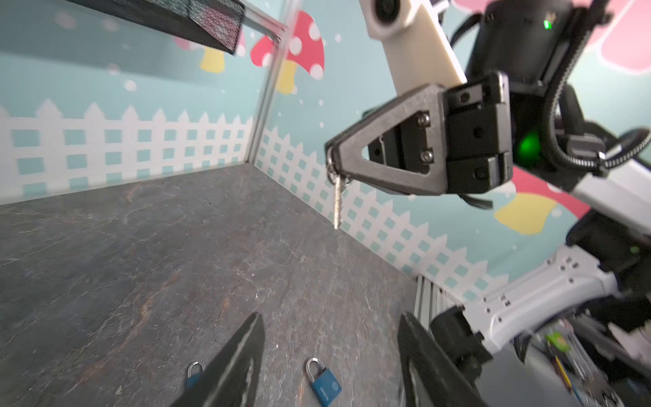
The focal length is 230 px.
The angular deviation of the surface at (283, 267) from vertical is 90 degrees.
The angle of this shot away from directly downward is 63 degrees.
